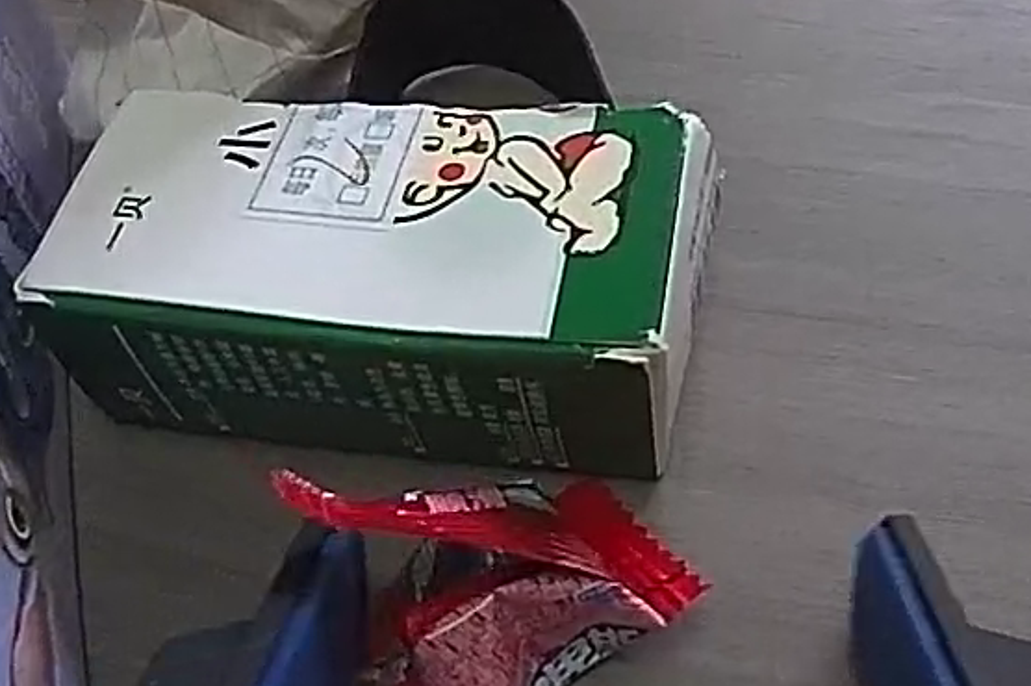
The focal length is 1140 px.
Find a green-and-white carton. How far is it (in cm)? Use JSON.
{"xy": [336, 277], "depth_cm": 12.5}
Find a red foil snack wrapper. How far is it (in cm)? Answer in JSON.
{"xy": [521, 586], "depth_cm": 11.7}
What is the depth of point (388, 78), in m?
0.16
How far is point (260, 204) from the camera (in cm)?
13.2
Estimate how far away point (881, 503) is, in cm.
13.4
